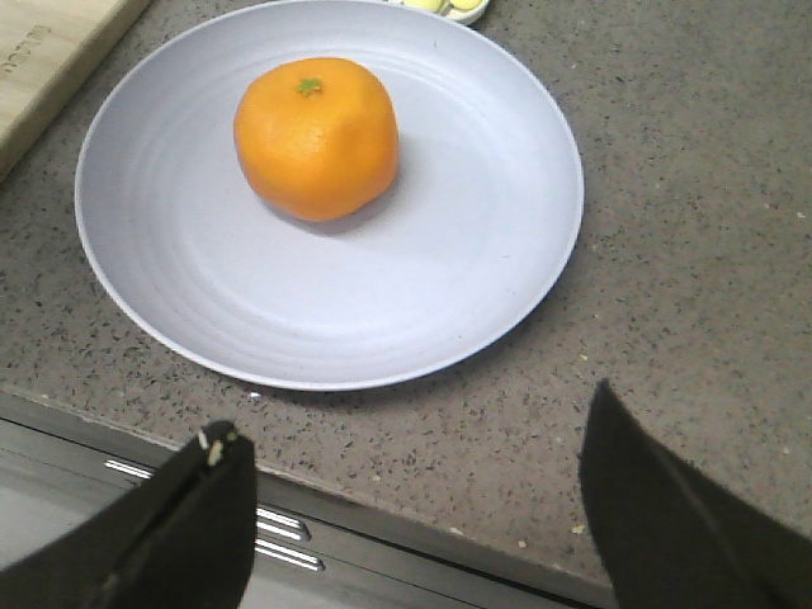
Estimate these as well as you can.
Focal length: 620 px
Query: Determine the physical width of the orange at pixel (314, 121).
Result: About 71 millimeters
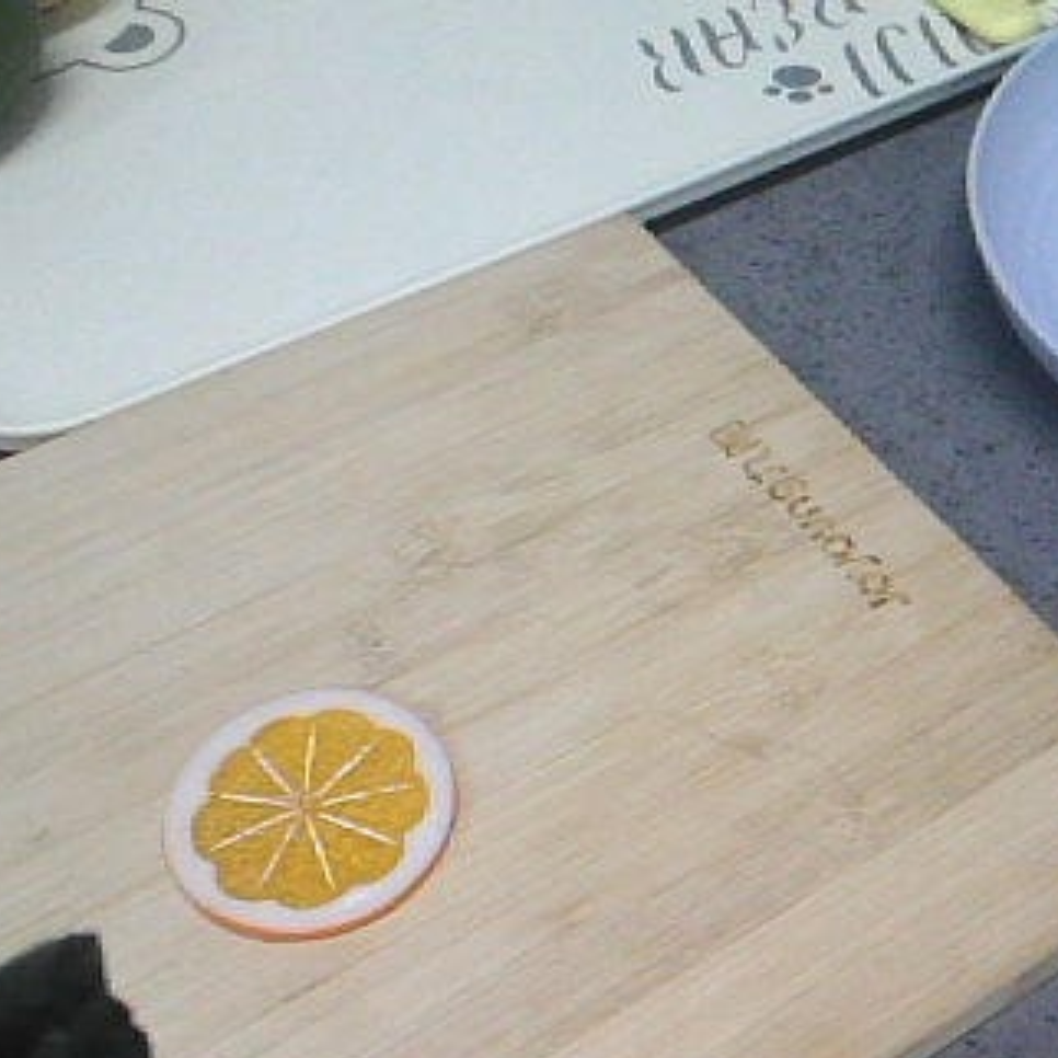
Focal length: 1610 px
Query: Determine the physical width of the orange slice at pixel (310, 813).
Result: About 57 millimeters
